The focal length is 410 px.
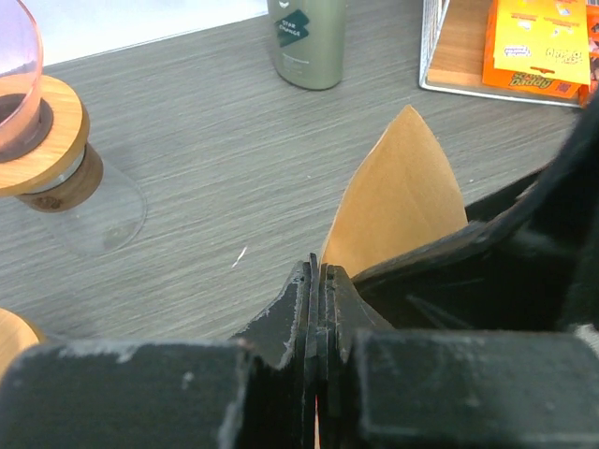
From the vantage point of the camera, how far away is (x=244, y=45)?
0.528 m

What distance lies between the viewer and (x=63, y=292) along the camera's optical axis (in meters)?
0.394

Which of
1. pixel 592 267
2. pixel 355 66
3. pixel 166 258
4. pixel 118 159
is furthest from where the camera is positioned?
pixel 355 66

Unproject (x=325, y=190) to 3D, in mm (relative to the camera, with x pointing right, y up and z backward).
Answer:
(28, 36, -428)

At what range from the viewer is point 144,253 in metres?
0.408

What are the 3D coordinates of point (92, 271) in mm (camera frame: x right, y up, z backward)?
(-199, -46, -402)

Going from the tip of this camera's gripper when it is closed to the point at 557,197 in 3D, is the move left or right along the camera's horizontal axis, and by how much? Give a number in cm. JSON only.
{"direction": "right", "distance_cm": 4.4}

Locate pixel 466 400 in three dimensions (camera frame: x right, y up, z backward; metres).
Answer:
(0.013, -0.014, -0.030)

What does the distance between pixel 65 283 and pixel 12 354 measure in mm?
141

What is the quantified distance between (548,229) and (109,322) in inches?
15.07

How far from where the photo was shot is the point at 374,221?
157 mm

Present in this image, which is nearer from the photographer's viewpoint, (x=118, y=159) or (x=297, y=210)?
(x=297, y=210)

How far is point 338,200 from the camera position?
0.422 m

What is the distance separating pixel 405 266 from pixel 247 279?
0.279m

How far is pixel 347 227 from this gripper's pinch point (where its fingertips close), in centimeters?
2.2

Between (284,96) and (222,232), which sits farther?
(284,96)

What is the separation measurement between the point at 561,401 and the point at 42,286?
0.455m

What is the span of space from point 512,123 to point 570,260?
437 mm

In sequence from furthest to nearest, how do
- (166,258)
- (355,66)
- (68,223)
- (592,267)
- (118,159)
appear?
(355,66) → (118,159) → (166,258) → (68,223) → (592,267)

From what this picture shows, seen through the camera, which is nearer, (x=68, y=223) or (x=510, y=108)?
(x=68, y=223)

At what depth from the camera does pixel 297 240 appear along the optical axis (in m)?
0.405

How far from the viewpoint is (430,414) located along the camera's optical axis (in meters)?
0.030

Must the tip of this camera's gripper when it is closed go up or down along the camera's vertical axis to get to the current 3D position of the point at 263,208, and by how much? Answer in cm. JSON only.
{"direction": "up", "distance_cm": 3.6}

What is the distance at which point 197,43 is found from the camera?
0.533 meters

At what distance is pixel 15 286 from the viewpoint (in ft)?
1.311

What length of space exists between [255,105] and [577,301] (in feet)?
1.467

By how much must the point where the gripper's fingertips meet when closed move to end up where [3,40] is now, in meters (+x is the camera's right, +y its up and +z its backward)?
(-0.184, 0.129, -0.104)
